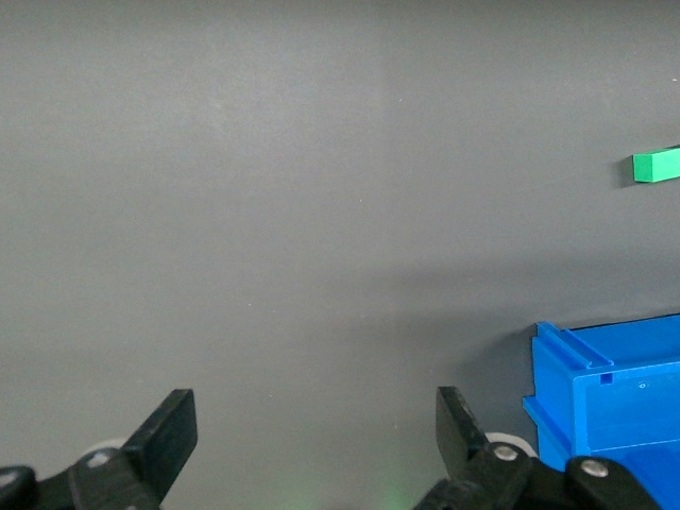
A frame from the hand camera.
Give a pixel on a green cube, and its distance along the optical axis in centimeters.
[657, 165], 50.4 centimeters
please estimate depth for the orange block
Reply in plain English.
I'd need a view that shows the orange block, and this one doesn't.
